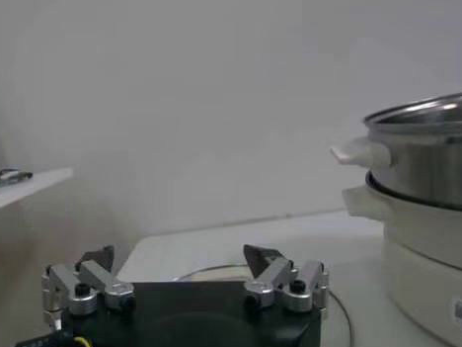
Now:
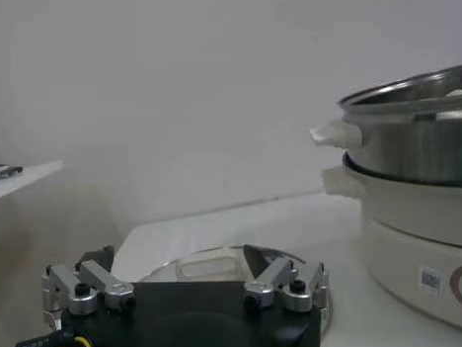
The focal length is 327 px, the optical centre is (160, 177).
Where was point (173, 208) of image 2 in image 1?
[182, 220]
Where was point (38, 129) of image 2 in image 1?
[49, 135]
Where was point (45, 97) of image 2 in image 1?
[58, 103]
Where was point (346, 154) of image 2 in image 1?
[370, 174]
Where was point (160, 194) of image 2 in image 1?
[169, 206]
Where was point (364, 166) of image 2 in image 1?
[390, 188]
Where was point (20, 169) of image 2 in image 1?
[30, 175]
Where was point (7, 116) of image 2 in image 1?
[19, 121]
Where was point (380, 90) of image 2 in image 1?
[409, 108]
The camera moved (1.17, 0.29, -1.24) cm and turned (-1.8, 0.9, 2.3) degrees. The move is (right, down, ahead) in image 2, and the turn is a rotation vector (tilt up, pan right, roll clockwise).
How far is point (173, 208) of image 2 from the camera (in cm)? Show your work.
Same point in image 1: (182, 220)
Lens distortion: small
With the camera's turn undone = (182, 220) rotated by (1.8, -0.9, -2.3) degrees = (178, 209)
Shift in x = 178 - 173 = 5 px, too small to triangulate
Depth: about 81.5 cm
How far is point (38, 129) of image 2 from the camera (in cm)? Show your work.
Same point in image 1: (49, 135)
Lens distortion: small
With the camera's turn undone = (49, 135) rotated by (1.8, -0.9, -2.3) degrees = (41, 129)
Shift in x = 41 - 38 = 3 px, too small to triangulate
Depth: about 83.3 cm
